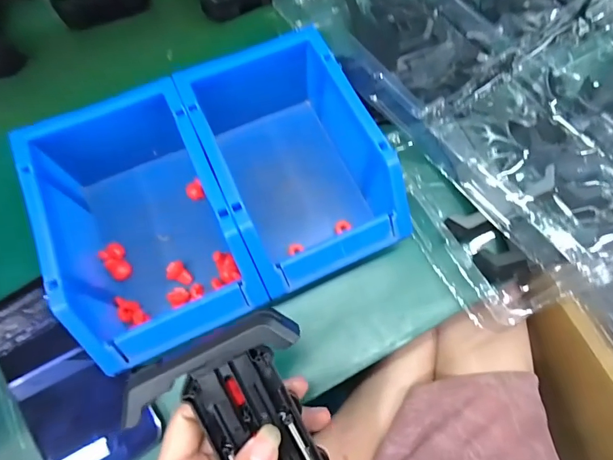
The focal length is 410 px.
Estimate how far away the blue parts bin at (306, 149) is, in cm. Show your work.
Edge pixels: (250, 47), (346, 269)
Physical span: about 19.6 cm
Apparent span = sqrt((346 - 250)^2 + (269 - 47)^2) = 242 px
Depth = focal length * physical span / apparent span = 410 * 19.6 / 242 = 33.2 cm
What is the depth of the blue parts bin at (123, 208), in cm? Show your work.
Edge pixels: (70, 112), (175, 347)
Physical span: about 19.7 cm
Apparent span = sqrt((175 - 70)^2 + (347 - 112)^2) = 257 px
Depth = focal length * physical span / apparent span = 410 * 19.7 / 257 = 31.4 cm
